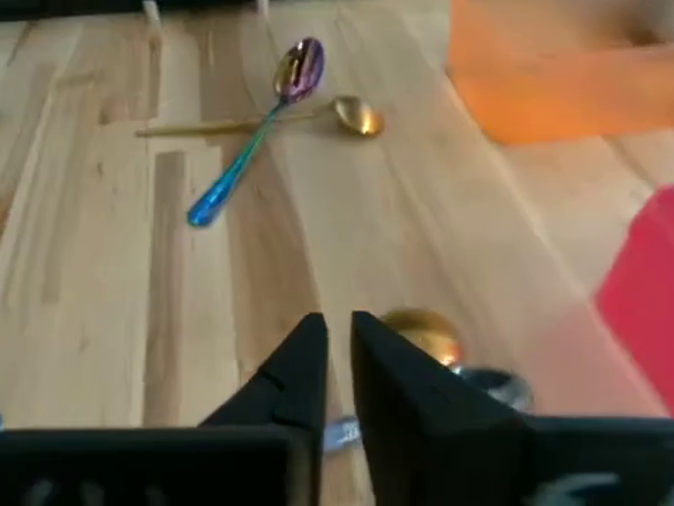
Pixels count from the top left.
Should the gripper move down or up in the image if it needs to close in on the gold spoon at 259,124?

up

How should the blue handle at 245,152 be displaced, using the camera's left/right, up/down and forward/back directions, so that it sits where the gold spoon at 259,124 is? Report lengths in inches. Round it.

right: 0, up: 1, forward: 1

